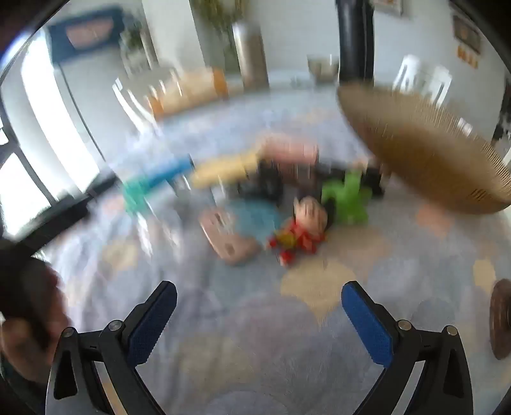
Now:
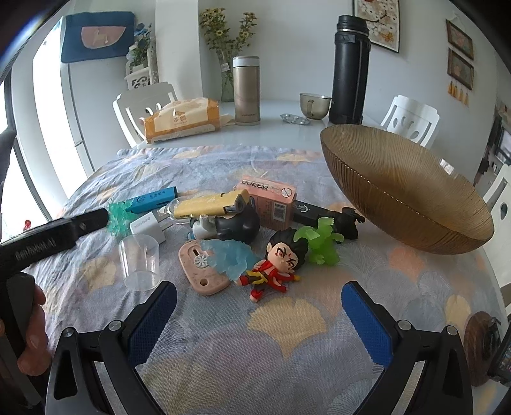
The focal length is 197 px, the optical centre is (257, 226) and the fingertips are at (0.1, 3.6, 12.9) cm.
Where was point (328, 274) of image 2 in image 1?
[358, 234]
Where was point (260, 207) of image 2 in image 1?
[282, 168]
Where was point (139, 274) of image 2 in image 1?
[161, 246]
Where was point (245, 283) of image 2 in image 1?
[274, 245]
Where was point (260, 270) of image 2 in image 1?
[288, 230]
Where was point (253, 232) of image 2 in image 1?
[278, 192]
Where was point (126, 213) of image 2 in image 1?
[142, 189]
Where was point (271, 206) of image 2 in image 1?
[294, 166]
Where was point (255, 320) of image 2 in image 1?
[286, 286]
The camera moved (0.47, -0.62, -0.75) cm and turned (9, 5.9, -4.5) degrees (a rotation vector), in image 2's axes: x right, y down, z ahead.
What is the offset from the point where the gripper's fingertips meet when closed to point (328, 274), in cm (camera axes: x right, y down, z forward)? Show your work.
Match in image 1: (358, 234)
Lens distortion: small
Without the rotation = (358, 234) rotated by (-9, -5.9, 4.5) degrees = (333, 271)
Disparity in x = 333 - 328 = 5 px, too small to triangulate
Depth: about 15.8 cm
Right of the camera: about 6.0 cm
Down from the camera: about 4.1 cm
Offset = (right, down, depth) - fingertips = (6.0, 4.1, 15.8) - (0.1, 3.6, 12.9) = (5.9, 0.5, 2.9) cm
Would the fingertips close on that exact spot? no
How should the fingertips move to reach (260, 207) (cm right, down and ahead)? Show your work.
Match in image 1: (282, 168)
Lens distortion: small
Without the rotation = (282, 168) rotated by (-9, -5.9, 4.5) degrees = (264, 202)
Disparity in y = 202 - 207 = -5 px, too small to triangulate
Depth: about 18.3 cm
Right of the camera = (x - centre x) * depth / focal length = (260 - 257) * 18.3 / 197 = 0.3 cm
Down from the camera = (y - centre y) * depth / focal length = (207 - 226) * 18.3 / 197 = -1.8 cm
Offset = (right, down, depth) - fingertips = (0.3, -1.8, 18.3) - (0.1, 3.6, 12.9) = (0.2, -5.4, 5.4) cm
Would the fingertips close on that exact spot? no
